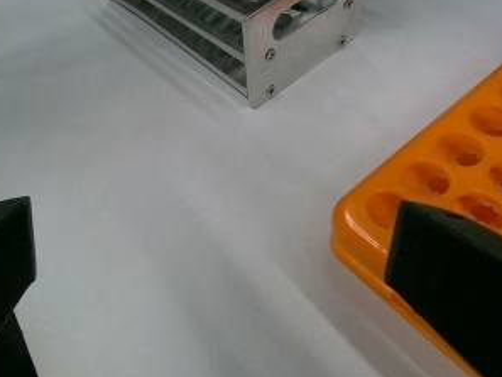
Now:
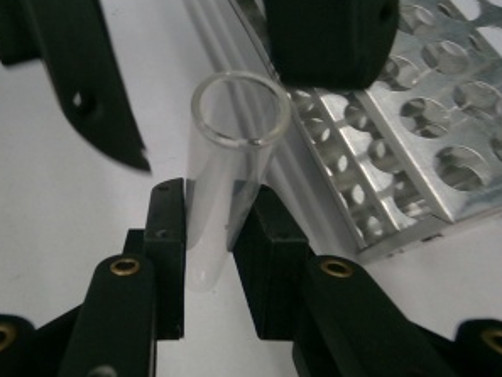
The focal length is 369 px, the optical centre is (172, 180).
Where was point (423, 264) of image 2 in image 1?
[297, 92]
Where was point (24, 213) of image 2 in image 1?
[18, 171]
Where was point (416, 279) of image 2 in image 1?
[295, 102]
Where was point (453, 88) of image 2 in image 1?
out of view
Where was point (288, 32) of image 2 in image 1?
moved
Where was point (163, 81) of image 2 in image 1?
[93, 66]
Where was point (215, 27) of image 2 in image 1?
[120, 25]
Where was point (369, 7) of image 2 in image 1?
moved
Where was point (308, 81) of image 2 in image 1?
moved
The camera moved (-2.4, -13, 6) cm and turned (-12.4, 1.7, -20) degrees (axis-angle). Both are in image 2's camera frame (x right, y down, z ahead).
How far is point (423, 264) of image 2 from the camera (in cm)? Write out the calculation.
In image 1: (297, 92)
Lens distortion: small
With the camera's turn undone = (297, 92) rotated by (12.4, -1.7, 20) degrees = (331, 56)
Parallax in y = 56 - 264 = -208 px
Pixels from centre = 56 - 180 = -124 px
Depth = (focal length * move down - pixels from centre * move ahead) / parallax = (369 * (-13) - (-124) * 6) / (-208) = (-4797 - (-744)) / (-208) = -4053 / (-208) = 19.5 cm
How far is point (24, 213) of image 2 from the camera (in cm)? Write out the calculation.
In image 1: (18, 171)
Lens distortion: small
With the camera's turn undone = (18, 171) rotated by (12.4, -1.7, 20) degrees = (25, 32)
Parallax in y = 32 - 213 = -181 px
Pixels from centre = 32 - 180 = -148 px
Depth = (focal length * move down - pixels from centre * move ahead) / parallax = (369 * (-13) - (-148) * 6) / (-181) = (-4797 - (-888)) / (-181) = -3909 / (-181) = 21.6 cm
